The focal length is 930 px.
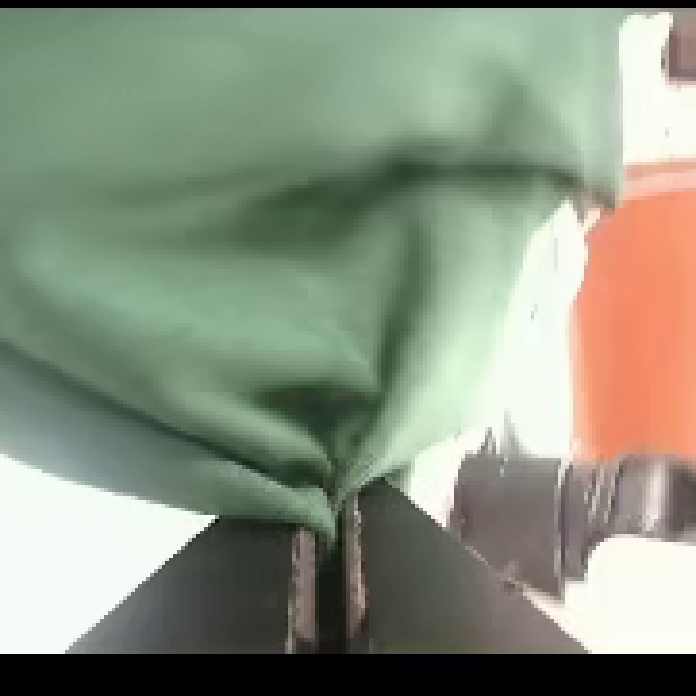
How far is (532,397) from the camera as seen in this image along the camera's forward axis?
736 mm

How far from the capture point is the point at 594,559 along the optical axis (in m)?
0.564

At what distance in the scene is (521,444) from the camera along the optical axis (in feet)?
2.323

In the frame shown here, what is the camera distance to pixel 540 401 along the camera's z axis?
755mm

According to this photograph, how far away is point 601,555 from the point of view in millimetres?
562

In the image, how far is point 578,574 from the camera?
56.8cm

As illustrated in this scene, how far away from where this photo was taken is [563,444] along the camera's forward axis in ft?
2.651

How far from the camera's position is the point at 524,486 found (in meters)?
0.600

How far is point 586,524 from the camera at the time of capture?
0.568 meters
